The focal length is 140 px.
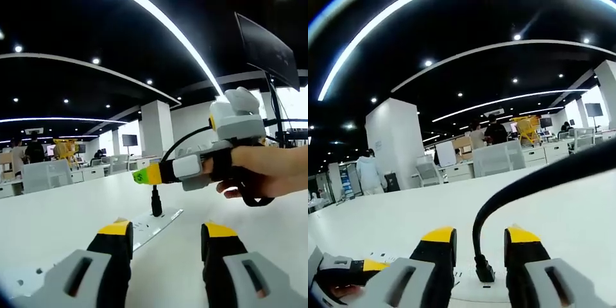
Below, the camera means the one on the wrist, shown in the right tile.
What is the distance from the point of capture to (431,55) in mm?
2160

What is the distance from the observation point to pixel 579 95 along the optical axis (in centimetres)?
378.5

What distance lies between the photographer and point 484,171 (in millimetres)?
1183

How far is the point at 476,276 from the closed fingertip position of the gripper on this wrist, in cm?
8.4

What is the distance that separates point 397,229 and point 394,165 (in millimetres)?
2573

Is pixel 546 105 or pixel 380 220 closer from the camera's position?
pixel 380 220

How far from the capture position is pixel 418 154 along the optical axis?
3.199 metres

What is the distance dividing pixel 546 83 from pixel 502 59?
232.8 cm

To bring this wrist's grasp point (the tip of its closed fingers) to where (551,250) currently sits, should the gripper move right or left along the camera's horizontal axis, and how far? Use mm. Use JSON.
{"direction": "right", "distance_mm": 83}

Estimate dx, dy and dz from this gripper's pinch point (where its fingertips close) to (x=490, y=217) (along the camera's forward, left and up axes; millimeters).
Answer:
(140, -31, -72)

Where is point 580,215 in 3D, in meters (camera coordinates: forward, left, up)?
(0.144, -0.196, -0.103)

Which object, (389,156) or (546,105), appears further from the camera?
(546,105)

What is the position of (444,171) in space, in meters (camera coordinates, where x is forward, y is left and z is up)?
(2.275, 0.302, -0.286)

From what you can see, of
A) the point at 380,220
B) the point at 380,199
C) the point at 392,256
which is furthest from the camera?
the point at 380,199

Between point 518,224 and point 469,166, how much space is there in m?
1.945

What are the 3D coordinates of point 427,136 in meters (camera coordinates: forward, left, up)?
(5.196, 1.384, 0.674)

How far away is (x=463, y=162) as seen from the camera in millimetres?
2208

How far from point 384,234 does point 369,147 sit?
3.312m

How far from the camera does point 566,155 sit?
5.225ft

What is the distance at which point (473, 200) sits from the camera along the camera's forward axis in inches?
15.65

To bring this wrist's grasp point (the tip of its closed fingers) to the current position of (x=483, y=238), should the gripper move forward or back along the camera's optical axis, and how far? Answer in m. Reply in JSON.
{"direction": "forward", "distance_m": 0.073}

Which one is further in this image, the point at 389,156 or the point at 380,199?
the point at 389,156

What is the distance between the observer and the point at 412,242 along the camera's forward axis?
218 millimetres

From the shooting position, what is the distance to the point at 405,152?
2772 millimetres

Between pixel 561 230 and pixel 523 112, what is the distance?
5.533m

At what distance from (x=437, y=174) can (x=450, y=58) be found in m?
2.111

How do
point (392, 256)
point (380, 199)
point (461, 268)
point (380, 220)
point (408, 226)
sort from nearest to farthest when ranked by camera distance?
point (461, 268), point (392, 256), point (408, 226), point (380, 220), point (380, 199)
